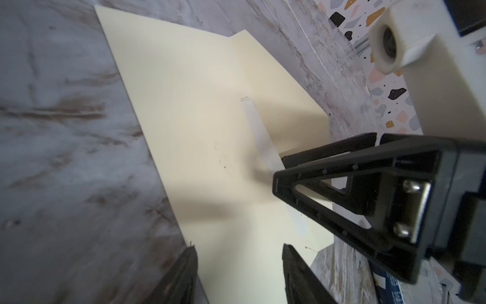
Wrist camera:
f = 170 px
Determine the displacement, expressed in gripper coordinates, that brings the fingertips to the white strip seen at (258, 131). Right by 2.0 cm / up by 3.9 cm / forward by 9.0 cm
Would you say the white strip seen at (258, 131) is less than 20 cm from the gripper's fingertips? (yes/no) Yes
